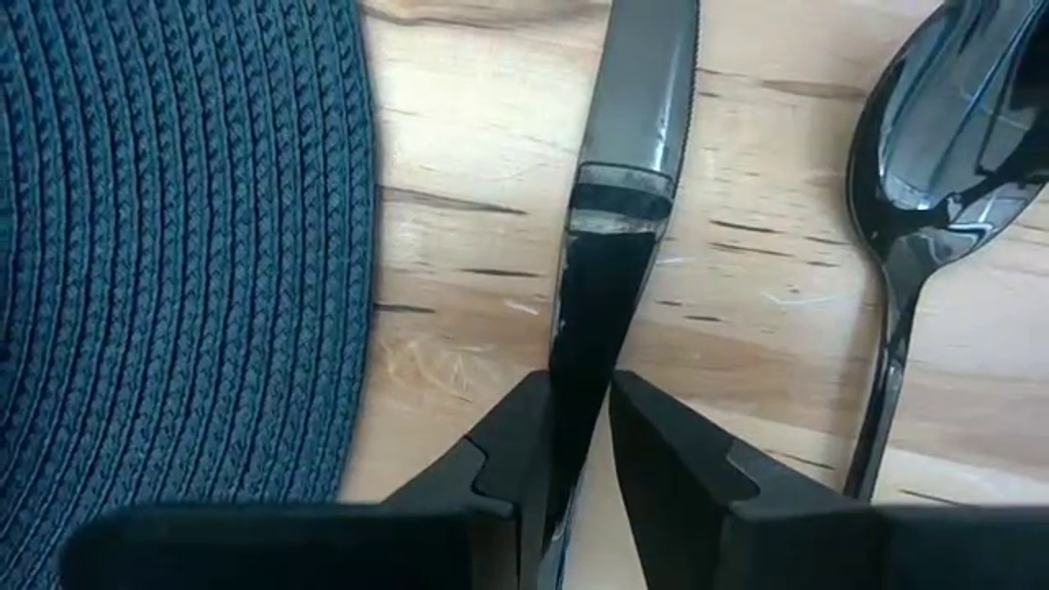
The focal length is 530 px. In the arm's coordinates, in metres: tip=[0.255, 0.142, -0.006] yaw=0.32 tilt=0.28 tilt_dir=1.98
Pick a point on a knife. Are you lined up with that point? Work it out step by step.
Knife: at (620, 202)
Where the gripper would land: (576, 389)
Error right in the image ≈ 0.008 m
Error up in the image ≈ 0.037 m
Image right, in the arm's axes = (cos(yaw), sin(yaw)) = (cos(0.32), sin(0.32)) = (0.949, 0.315)
Image up, in the arm's axes = (-sin(yaw), cos(yaw)) = (-0.315, 0.949)
Move = error right × image right + error up × image up = 0.008 × (0.949, 0.315) + 0.037 × (-0.315, 0.949) = (-0.004, 0.038) m
Goal = tip + move = (0.255, 0.142) + (-0.004, 0.038) = (0.251, 0.180) m
Length of the move = √((-0.004)² + 0.038²) = 0.038 m
Lined up (within 0.02 m)? 0.038 ≥ 0.02, so no
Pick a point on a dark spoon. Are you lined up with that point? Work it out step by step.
Dark spoon: at (948, 158)
Where the gripper would land: (576, 389)
Error right in the image ≈ 0.069 m
Error up in the image ≈ 0.046 m
Image right, in the arm's axes = (cos(yaw), sin(yaw)) = (cos(0.32), sin(0.32)) = (0.949, 0.315)
Image up, in the arm's axes = (-sin(yaw), cos(yaw)) = (-0.315, 0.949)
Move = error right × image right + error up × image up = 0.069 × (0.949, 0.315) + 0.046 × (-0.315, 0.949) = (0.051, 0.065) m
Goal = tip + move = (0.255, 0.142) + (0.051, 0.065) = (0.306, 0.207) m
Length of the move = √(0.051² + 0.065²) = 0.083 m
Lined up (within 0.02 m)? 0.083 ≥ 0.02, so no
